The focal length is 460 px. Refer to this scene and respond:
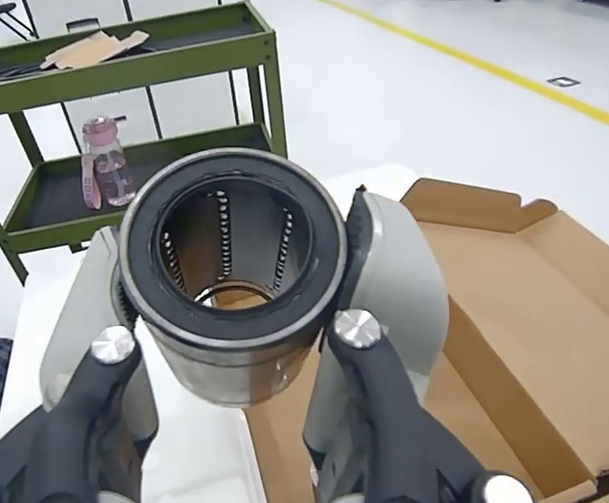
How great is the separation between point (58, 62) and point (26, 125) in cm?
36.4

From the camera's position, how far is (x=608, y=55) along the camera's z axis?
2.51 meters

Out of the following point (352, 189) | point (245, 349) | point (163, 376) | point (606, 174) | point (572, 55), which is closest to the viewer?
point (245, 349)

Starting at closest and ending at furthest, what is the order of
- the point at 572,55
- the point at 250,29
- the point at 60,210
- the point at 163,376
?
the point at 163,376 < the point at 250,29 < the point at 60,210 < the point at 572,55

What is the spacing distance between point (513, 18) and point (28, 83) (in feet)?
10.85

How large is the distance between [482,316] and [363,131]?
173.4 centimetres

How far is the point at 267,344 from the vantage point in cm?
9.8

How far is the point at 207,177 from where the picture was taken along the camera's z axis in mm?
115

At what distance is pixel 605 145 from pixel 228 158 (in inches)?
83.01

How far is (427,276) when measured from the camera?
104 millimetres

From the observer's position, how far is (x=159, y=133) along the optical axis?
1.92 m

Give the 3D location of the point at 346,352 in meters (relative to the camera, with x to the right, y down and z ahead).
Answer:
(0.007, 0.019, 0.088)

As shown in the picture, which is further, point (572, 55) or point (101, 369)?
point (572, 55)

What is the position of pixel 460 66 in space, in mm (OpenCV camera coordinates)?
(841, -1014, 2542)

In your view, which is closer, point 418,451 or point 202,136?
point 418,451

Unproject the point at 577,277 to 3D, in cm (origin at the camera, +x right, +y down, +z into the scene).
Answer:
(30.8, 3.0, 54.9)

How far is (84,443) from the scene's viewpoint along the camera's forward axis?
0.225ft

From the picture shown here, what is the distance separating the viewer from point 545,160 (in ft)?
5.80

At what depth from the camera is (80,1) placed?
4.843 feet

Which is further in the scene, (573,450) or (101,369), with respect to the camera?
(573,450)

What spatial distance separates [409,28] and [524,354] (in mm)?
3225

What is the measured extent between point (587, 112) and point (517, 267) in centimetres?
191.3

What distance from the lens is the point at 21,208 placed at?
3.308 feet
